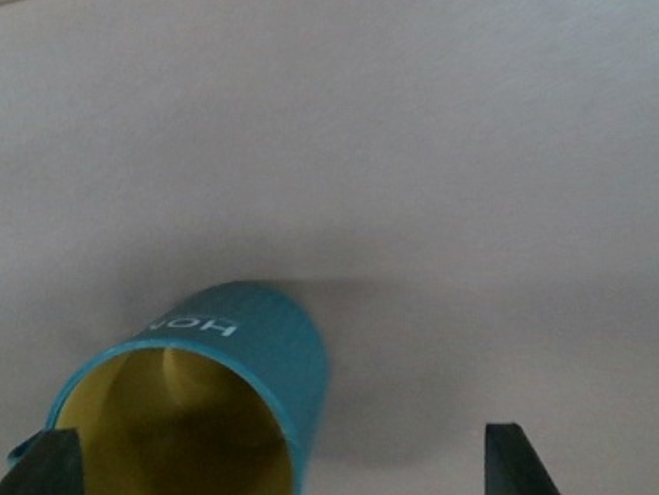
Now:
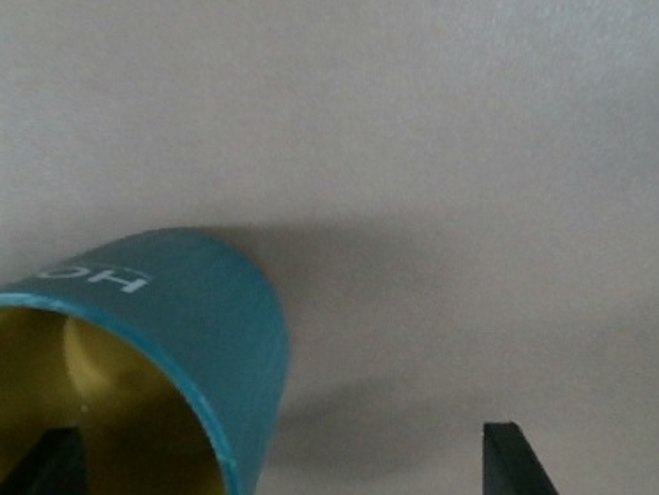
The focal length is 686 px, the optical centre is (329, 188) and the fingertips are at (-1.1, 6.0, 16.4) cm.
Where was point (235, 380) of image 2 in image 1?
[296, 391]
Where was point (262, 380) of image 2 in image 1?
[313, 390]
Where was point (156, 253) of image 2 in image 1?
[236, 306]
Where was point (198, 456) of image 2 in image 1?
[268, 447]
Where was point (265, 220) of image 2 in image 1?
[309, 273]
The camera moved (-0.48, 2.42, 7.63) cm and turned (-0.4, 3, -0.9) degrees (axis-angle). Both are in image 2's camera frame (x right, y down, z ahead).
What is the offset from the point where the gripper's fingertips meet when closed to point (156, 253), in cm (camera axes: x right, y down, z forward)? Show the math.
Same point in image 1: (236, 306)
Lens distortion: small
Without the rotation = (236, 306) rotated by (0.4, -3, 0.9) degrees = (197, 300)
Disparity in y = 300 - 253 = 47 px
Pixels from centre = 300 - 188 = 112 px
Depth = (focal length * move down - pixels from centre * move ahead) / disparity = (686 * 2.42 - 112 * 7.63) / 47 = (1660.12 - 854.56) / 47 = 805.56 / 47 = 17.1 cm
Right of the camera = (x - centre x) * depth / focal length = (156 - 329) * 17.1 / 686 = -4.3 cm
Down from the camera = (y - centre y) * depth / focal length = (253 - 188) * 17.1 / 686 = 1.6 cm
From the fingertips = (right, down, depth) - fingertips = (-4.3, 1.6, 17.1) - (-1.1, 6.0, 16.4) = (-3.2, -4.4, 0.7) cm
Between the fingers? no
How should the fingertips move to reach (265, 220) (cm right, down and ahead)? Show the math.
Same point in image 1: (309, 273)
Lens distortion: small
Without the rotation = (309, 273) rotated by (0.4, -3, 0.9) degrees = (272, 268)
Disparity in y = 268 - 220 = 48 px
Pixels from centre = 268 - 188 = 80 px
Depth = (focal length * move down - pixels from centre * move ahead) / disparity = (686 * 2.42 - 80 * 7.63) / 48 = (1660.12 - 610.4) / 48 = 1049.72 / 48 = 21.9 cm
Right of the camera = (x - centre x) * depth / focal length = (265 - 329) * 21.9 / 686 = -2.0 cm
Down from the camera = (y - centre y) * depth / focal length = (220 - 188) * 21.9 / 686 = 1.0 cm
From the fingertips = (right, down, depth) - fingertips = (-2.0, 1.0, 21.9) - (-1.1, 6.0, 16.4) = (-0.9, -5.0, 5.5) cm
Between the fingers? no
